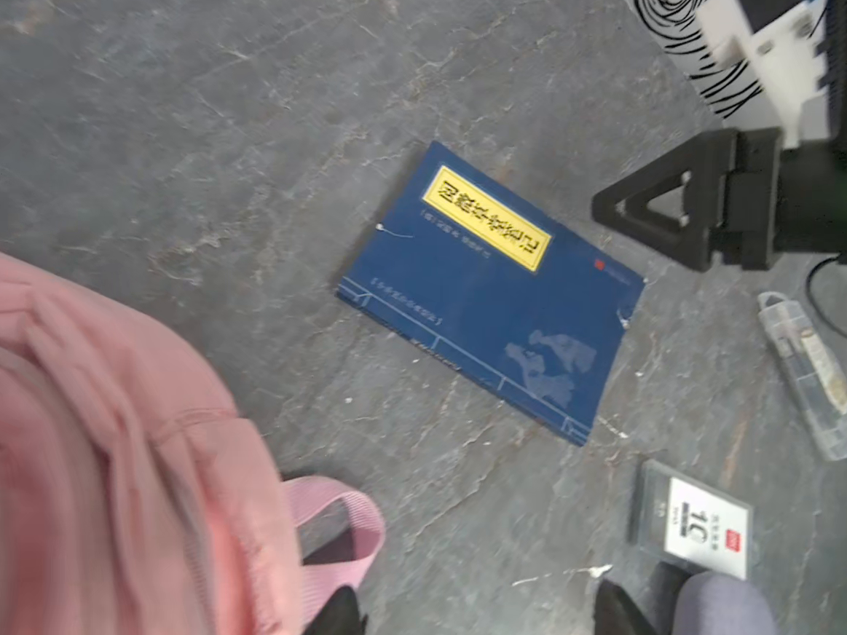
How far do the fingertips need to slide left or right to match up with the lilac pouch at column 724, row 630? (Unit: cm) 14.2 centimeters right.
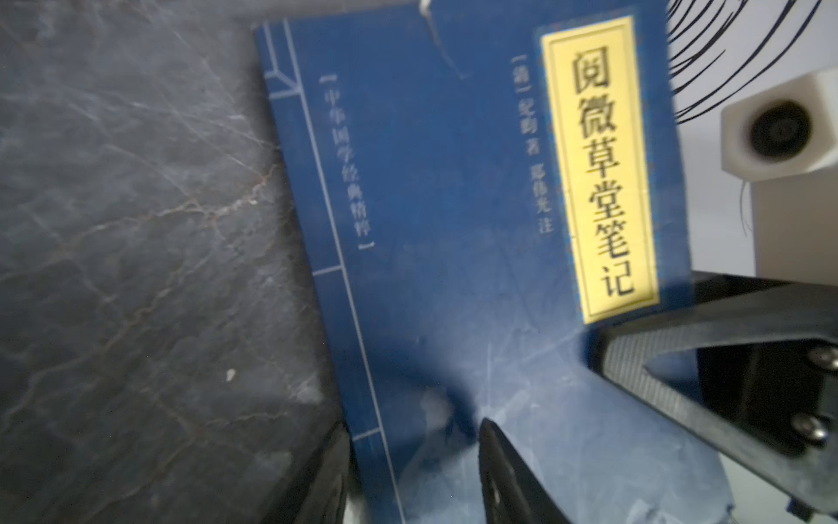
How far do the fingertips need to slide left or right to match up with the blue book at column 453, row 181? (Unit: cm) 1.3 centimeters right.
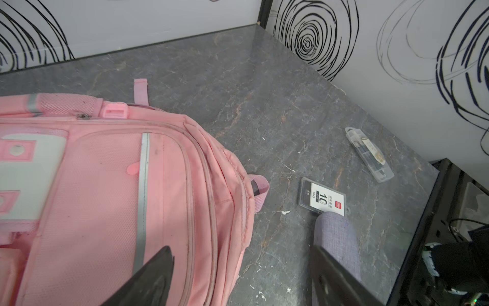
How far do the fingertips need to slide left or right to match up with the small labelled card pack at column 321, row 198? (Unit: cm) 14.9 centimeters right.
